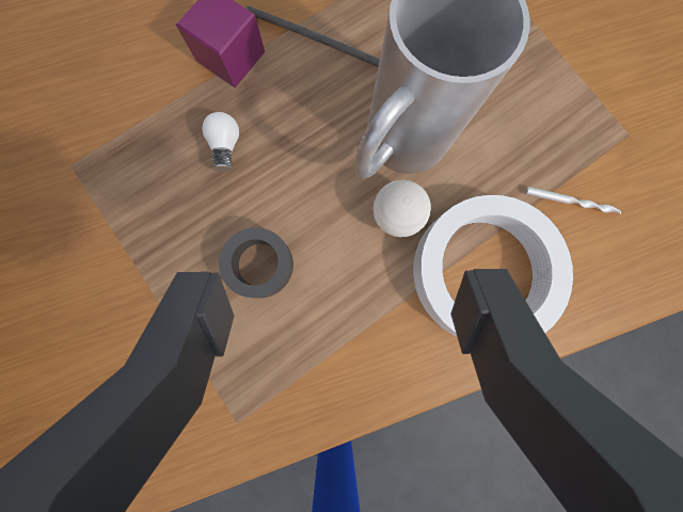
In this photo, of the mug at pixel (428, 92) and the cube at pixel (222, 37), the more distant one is the cube.
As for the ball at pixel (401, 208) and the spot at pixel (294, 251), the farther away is the spot at pixel (294, 251).
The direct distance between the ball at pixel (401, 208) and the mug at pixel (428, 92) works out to 7.5cm.
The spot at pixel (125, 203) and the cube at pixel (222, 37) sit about 13.8cm from each other.
